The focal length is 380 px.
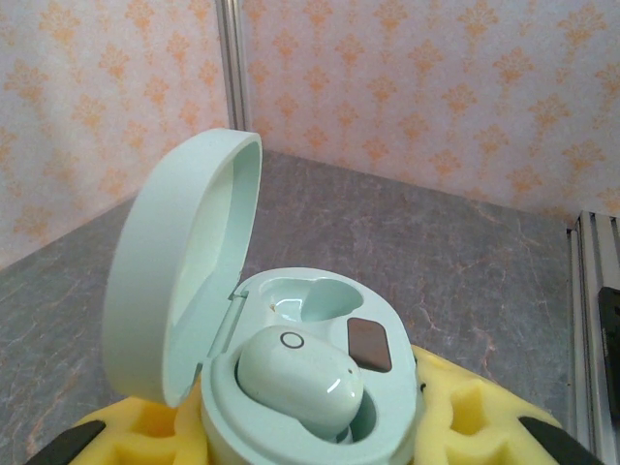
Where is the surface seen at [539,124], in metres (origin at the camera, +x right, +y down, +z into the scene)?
(0.388, -0.181, 0.627)

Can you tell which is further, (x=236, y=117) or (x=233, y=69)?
(x=236, y=117)

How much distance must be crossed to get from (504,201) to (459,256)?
237 mm

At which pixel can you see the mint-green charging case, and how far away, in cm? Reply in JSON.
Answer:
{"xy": [387, 387], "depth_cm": 6.6}

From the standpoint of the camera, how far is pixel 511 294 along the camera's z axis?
0.497m

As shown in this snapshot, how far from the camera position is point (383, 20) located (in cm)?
66.2

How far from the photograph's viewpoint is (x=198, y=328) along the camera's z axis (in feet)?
0.261

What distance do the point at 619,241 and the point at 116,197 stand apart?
0.840 meters

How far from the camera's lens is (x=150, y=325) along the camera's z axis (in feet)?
0.166

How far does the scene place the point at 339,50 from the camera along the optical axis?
2.383 feet

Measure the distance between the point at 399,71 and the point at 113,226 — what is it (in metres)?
0.568

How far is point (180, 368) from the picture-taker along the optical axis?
2.69 inches

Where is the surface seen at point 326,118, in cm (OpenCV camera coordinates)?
(4.6, -24.5, 81.2)

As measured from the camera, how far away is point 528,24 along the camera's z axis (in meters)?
0.568

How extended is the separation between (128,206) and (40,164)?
14.9cm

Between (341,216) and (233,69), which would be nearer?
(341,216)

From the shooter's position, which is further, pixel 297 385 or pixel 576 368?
pixel 576 368

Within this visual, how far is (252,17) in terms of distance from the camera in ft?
2.553
